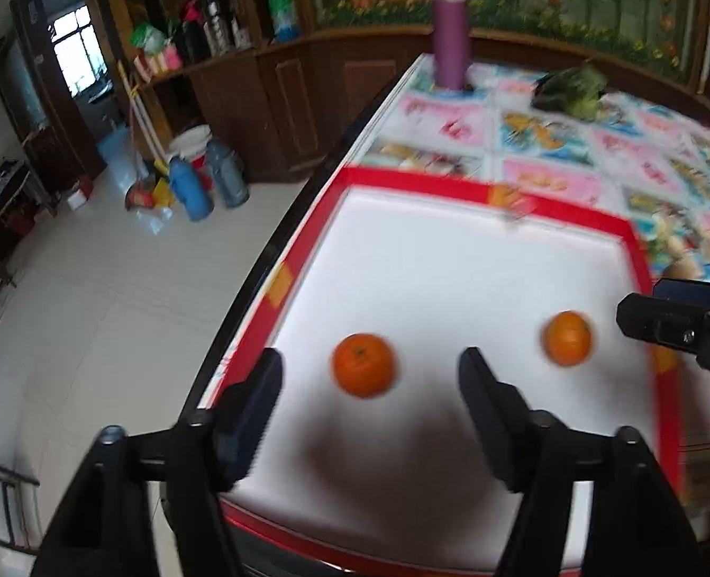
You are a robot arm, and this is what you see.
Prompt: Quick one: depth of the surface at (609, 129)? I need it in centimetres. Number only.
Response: 34.2

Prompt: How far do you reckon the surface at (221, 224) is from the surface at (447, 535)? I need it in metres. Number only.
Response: 1.605

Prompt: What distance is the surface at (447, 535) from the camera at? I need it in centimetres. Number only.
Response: 12.1

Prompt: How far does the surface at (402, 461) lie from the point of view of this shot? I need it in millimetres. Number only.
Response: 148

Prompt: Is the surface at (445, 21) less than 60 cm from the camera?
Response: Yes

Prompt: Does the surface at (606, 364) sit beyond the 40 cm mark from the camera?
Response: No

